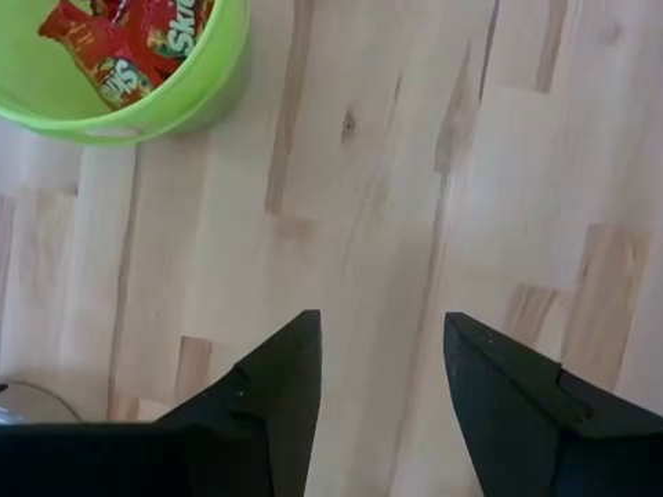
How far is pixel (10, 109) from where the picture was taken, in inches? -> I'd estimate 7.9 in.
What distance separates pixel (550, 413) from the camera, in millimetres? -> 61 mm from the camera.
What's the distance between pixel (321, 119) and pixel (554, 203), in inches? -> The distance is about 6.6 in.
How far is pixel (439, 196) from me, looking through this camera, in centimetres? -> I'd estimate 30.0 cm.
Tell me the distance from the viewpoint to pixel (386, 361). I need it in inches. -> That's 12.2 in.
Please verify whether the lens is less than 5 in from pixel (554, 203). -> No
